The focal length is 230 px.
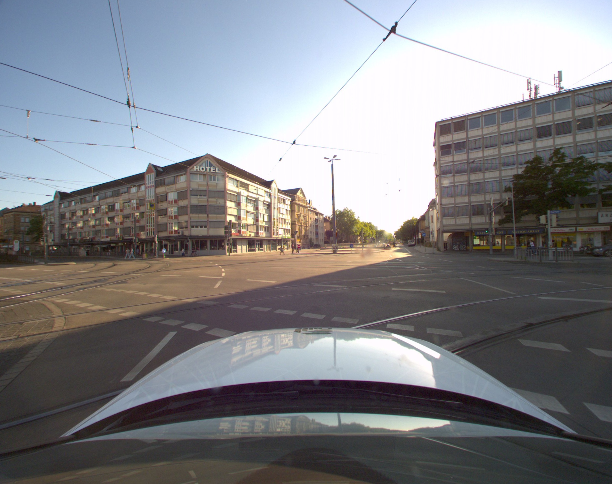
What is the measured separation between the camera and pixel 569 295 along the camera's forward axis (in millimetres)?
6026

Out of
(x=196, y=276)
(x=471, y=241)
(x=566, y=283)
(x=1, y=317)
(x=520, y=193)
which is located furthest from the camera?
(x=471, y=241)

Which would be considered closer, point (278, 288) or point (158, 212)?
point (278, 288)

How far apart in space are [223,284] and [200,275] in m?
3.63

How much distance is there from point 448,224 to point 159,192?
54178mm

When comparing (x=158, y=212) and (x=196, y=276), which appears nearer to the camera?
(x=196, y=276)

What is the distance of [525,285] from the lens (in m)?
7.45

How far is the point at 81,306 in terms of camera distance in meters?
6.00

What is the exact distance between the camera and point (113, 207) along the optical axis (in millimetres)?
58259

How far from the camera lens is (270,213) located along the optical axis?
61.8m

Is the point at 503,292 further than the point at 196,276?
No

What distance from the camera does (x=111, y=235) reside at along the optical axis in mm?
56172

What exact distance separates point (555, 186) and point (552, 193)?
2.68 feet

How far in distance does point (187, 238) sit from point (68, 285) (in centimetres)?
3513

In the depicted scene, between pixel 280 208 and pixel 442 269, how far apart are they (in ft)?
188

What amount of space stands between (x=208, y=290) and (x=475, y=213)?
37133 mm

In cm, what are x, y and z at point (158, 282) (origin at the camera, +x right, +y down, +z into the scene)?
(-657, 178, 988)

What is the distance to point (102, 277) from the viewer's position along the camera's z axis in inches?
494

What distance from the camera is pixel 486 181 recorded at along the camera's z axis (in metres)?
32.0

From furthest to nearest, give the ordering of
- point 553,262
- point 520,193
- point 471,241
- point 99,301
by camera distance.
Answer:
point 471,241 → point 520,193 → point 553,262 → point 99,301

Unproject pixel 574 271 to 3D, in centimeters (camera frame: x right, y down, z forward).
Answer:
(1222, 139, 1061)

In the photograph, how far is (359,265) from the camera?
15.9 meters

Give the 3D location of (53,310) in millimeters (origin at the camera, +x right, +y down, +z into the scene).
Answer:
(-6431, 1725, 5732)
